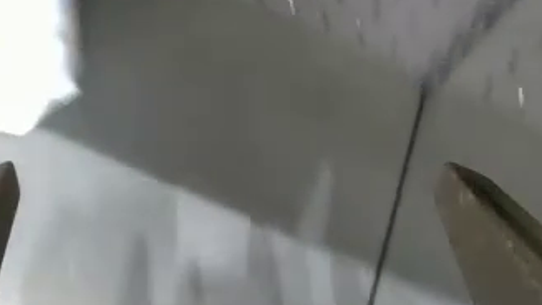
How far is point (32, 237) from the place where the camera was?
268 mm

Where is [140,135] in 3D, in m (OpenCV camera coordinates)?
(-0.078, -0.010, 0.316)

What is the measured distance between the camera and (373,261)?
12.51 inches

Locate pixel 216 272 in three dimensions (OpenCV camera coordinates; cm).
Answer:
(-3.0, 6.5, 28.8)

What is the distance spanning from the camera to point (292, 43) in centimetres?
37.4

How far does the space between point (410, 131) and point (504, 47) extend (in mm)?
70

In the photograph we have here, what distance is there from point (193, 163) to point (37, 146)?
0.089 m

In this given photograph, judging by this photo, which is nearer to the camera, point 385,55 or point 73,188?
point 73,188

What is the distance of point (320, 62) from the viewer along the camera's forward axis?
37.5 cm

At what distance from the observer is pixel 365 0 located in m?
0.351

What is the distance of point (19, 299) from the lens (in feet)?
0.819

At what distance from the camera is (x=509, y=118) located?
1.271ft

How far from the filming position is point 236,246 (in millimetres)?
299

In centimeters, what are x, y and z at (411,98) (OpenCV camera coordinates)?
(8.8, -3.3, 37.6)

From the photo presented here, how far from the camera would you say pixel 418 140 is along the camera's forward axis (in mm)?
370

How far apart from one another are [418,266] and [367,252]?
0.030 metres

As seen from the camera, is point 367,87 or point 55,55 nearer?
point 55,55

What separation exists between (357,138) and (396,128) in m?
0.029

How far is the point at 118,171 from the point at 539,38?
0.812 ft

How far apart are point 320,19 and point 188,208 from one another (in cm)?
15.5
